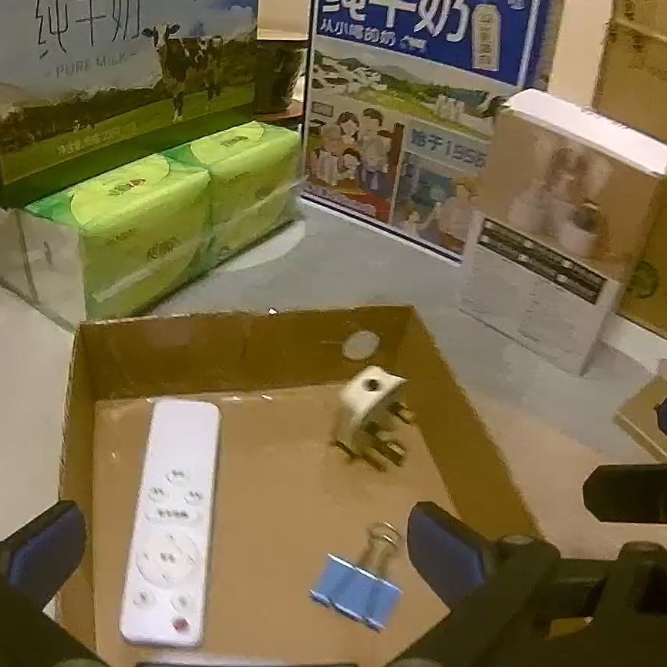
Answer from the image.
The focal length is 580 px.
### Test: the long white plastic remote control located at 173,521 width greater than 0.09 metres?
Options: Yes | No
No

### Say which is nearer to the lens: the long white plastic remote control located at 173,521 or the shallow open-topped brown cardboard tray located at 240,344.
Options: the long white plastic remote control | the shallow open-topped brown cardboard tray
the long white plastic remote control

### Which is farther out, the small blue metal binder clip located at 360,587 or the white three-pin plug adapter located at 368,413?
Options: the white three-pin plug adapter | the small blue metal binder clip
the white three-pin plug adapter

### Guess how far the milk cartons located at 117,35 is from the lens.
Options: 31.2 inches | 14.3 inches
14.3 inches

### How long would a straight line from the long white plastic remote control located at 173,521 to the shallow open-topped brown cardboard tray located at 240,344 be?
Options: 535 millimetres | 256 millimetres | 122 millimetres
122 millimetres

